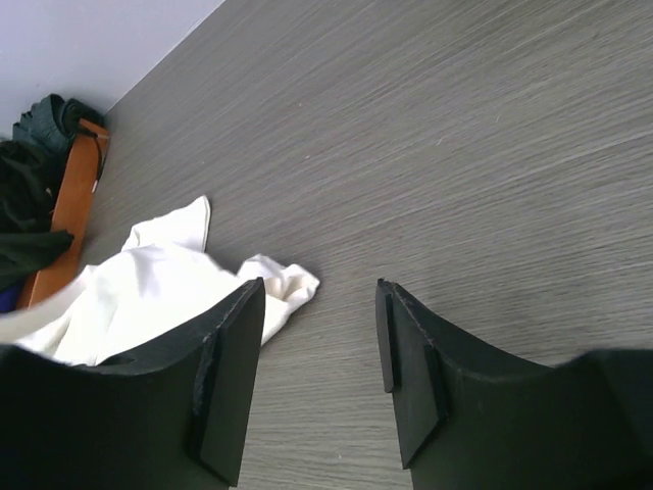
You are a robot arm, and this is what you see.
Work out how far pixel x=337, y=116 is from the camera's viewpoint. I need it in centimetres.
34.3 centimetres
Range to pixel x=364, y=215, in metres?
0.296 metres
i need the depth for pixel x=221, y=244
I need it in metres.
0.397 metres
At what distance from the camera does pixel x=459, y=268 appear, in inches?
9.4 inches
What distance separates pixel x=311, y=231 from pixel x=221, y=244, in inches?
4.6 inches
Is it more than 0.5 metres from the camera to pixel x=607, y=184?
no
